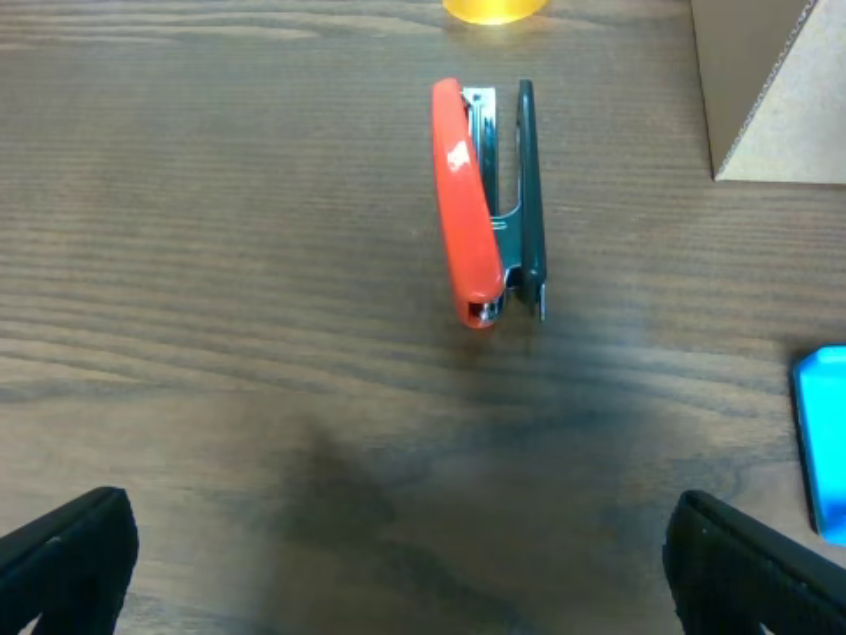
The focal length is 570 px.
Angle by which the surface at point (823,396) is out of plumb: 81 deg
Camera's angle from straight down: 28 deg
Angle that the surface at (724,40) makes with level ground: 86 deg
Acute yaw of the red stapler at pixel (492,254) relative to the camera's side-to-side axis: 90 deg
